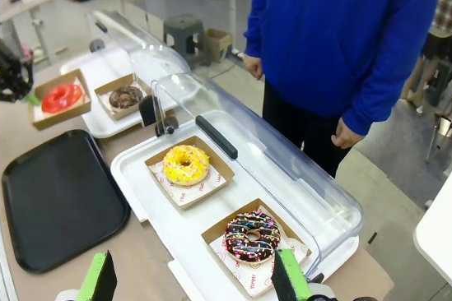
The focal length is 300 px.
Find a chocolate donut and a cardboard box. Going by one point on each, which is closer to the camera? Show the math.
Chocolate donut: pixel (255, 223), depth ≈ 49.0 cm
Cardboard box: pixel (218, 164), depth ≈ 60.4 cm
Comparison: 49.0 < 60.4
Closer: chocolate donut
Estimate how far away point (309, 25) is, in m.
0.54
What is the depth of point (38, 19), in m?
2.87
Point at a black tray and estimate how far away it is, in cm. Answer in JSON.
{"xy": [65, 201], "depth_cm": 58.3}
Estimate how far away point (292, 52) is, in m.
0.63
